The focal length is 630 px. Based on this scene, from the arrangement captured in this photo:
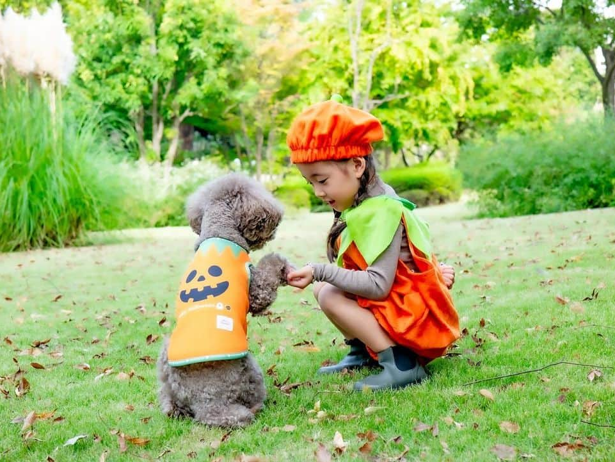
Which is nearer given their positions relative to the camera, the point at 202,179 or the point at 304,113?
the point at 304,113

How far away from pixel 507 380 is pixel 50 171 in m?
8.08

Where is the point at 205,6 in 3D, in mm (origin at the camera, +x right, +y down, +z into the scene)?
(-3106, -6834, 19139)

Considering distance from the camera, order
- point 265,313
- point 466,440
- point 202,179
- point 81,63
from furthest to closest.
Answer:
point 81,63 → point 202,179 → point 265,313 → point 466,440

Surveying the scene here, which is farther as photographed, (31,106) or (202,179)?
(202,179)

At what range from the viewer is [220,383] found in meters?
2.68

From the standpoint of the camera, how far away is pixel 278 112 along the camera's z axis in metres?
21.5

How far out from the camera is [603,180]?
11.9 metres

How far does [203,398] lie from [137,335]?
2.03m

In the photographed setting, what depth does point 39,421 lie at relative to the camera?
2866mm

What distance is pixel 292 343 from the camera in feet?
13.8

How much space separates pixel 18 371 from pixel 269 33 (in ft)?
63.5

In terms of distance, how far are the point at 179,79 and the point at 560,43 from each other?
12318 mm

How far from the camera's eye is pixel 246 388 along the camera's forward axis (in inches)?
109

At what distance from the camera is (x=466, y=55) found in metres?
23.3

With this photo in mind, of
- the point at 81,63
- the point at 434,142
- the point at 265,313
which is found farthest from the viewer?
the point at 434,142

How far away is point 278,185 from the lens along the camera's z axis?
67.8 ft

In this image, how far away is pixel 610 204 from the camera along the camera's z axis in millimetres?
11940

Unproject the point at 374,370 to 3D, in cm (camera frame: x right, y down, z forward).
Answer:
(37, 76, 346)

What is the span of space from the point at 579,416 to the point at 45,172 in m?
8.63

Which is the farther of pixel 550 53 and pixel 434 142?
pixel 434 142

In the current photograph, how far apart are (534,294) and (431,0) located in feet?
64.0

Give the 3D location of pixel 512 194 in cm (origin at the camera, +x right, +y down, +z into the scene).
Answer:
(416, -74, 1289)
